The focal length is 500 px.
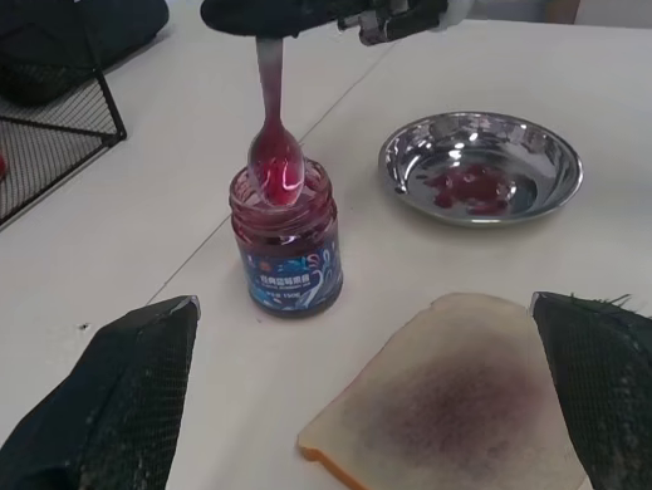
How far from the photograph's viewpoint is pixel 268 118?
0.234 meters

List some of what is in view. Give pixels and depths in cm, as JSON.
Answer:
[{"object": "spoon", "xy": [273, 138], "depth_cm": 23.4}]

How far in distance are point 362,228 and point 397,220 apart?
26mm

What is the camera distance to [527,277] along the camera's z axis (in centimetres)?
30.4

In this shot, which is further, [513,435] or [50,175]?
[50,175]

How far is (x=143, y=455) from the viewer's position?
69 millimetres

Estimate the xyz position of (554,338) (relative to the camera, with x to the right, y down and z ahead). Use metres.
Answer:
(0.044, 0.018, 0.095)

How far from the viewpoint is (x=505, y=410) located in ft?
0.748

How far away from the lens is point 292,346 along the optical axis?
0.279 metres

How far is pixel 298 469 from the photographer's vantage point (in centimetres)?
22.7

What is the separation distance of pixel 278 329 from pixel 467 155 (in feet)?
0.704

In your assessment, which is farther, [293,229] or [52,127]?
[52,127]

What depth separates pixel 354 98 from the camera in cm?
50.6

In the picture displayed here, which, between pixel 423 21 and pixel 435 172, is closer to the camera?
pixel 423 21

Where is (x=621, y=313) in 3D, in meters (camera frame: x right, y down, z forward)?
(0.047, 0.011, 0.078)

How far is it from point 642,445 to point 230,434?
208 mm

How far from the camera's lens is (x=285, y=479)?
0.223 metres

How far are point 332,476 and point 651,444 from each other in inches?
7.12
